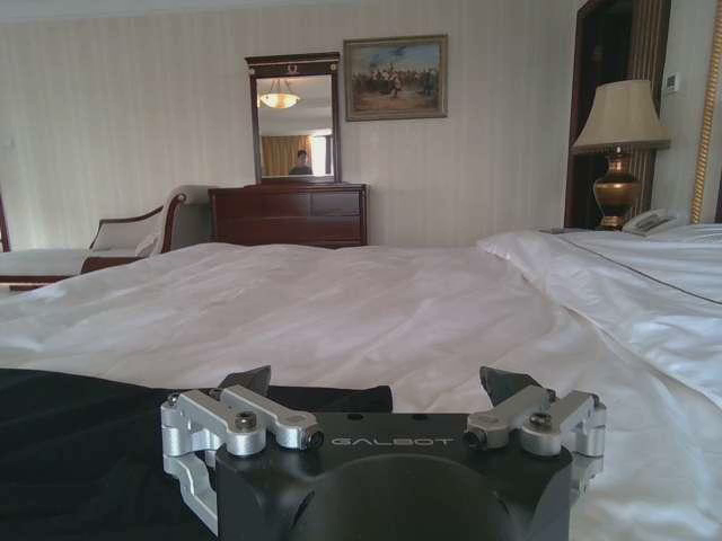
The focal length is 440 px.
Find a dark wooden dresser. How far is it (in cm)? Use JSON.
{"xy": [311, 214], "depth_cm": 323.9}
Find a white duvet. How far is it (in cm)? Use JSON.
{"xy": [562, 310], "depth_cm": 78.5}
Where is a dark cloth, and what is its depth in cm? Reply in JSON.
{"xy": [84, 476], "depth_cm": 34.2}
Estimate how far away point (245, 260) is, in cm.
134.5
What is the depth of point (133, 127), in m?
3.707
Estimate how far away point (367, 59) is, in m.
3.451
